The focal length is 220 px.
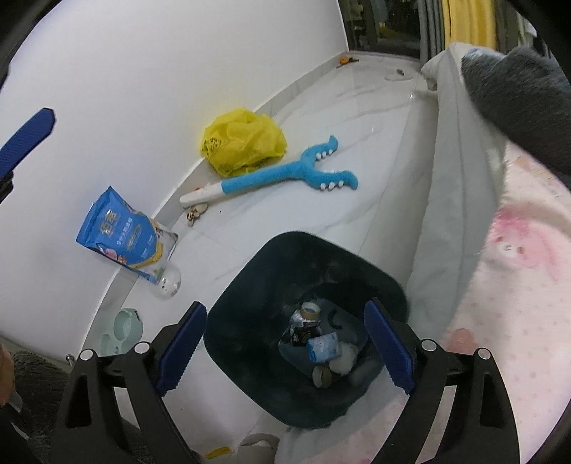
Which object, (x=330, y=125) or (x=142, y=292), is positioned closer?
(x=142, y=292)

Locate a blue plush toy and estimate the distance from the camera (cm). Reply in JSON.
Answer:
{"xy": [285, 175], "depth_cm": 73.7}

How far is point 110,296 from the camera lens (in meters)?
0.661

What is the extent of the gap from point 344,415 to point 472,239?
0.207m

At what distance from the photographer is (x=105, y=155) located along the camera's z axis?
0.508 metres

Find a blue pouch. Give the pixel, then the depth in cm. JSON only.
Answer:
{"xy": [125, 232], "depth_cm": 57.5}

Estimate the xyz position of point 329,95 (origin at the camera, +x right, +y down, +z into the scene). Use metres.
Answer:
(0.262, -0.853, 1.064)

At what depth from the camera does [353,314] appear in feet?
1.536

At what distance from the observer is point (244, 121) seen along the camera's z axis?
774 mm

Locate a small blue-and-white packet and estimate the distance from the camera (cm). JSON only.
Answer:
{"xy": [324, 347], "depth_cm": 42.6}

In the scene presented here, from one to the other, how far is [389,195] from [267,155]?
465 mm

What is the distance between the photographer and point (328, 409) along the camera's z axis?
224 millimetres

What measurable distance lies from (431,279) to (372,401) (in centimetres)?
13.0

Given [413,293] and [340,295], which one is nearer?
[413,293]

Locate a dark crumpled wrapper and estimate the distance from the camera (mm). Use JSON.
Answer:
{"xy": [303, 327], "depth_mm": 465}

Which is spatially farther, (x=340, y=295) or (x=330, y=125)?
(x=330, y=125)

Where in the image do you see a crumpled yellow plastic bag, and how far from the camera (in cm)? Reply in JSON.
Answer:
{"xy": [242, 141], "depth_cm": 74.7}

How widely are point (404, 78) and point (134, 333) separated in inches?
79.01

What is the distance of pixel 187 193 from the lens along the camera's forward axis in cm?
83.6

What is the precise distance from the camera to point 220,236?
727mm

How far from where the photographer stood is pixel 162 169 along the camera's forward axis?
2.366 ft

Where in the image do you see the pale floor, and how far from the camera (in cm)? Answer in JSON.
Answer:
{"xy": [357, 118], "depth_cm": 87.9}

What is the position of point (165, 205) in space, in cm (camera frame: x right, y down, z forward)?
(-47.7, -14.2, 77.4)
